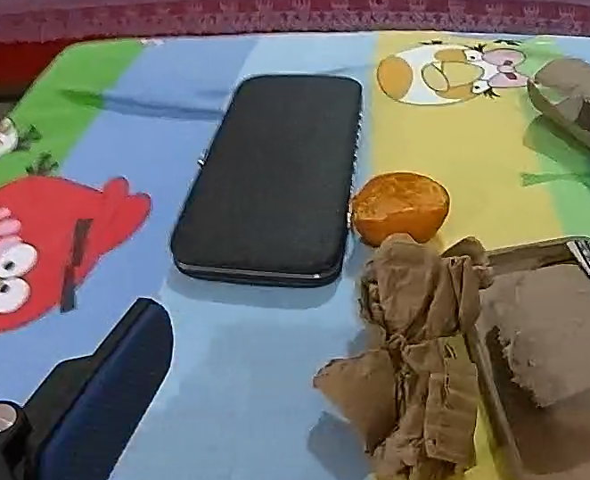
Q: What is the depth value of the flat brown paper bag at (581,428)?
A) 0.173 m B) 1.027 m C) 0.567 m D) 0.314 m
A: A)
Q: between the black phone-like case at (272,174) and the crumpled brown paper wad at (414,368) which is further from camera
A) the crumpled brown paper wad B) the black phone-like case
A: B)
Q: Which lies at the greater depth: the spot at (150,68) or the spot at (229,406)?
A) the spot at (229,406) B) the spot at (150,68)
A: B)
